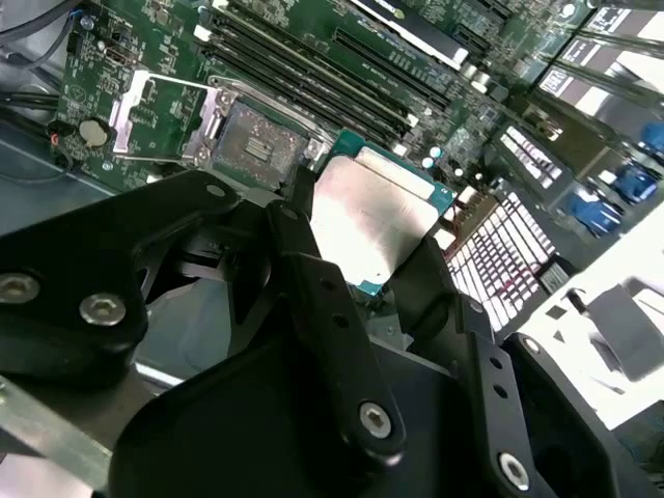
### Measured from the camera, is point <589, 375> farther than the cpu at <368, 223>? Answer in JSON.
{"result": true}

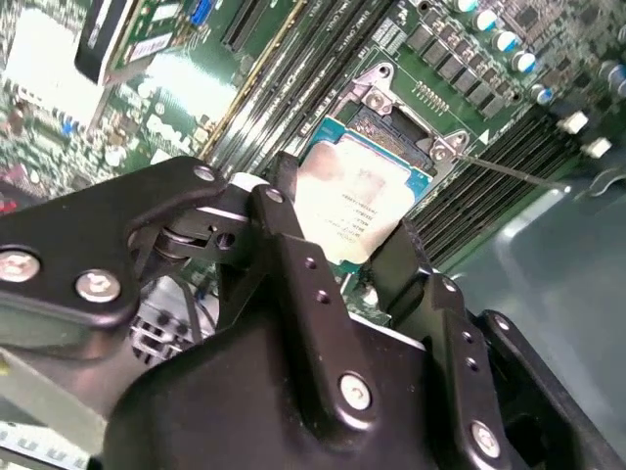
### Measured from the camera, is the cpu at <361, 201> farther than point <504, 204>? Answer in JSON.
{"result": false}

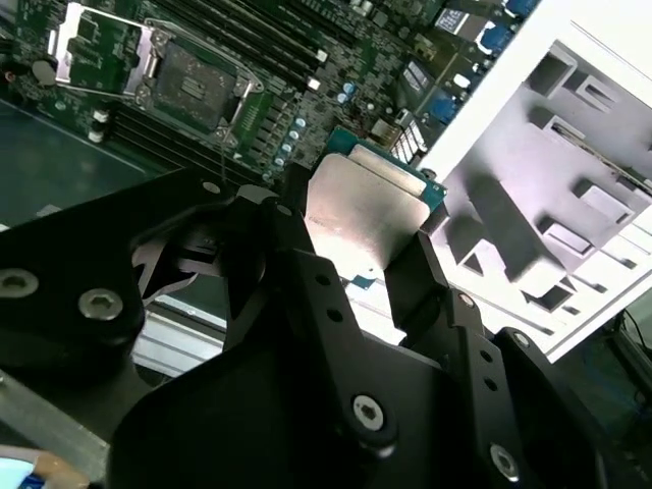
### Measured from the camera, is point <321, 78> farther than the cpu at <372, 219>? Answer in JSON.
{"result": true}

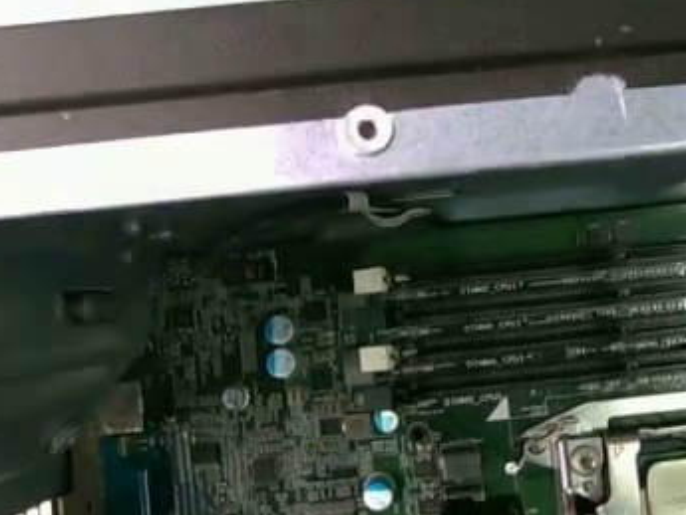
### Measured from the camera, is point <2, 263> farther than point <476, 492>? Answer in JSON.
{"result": false}

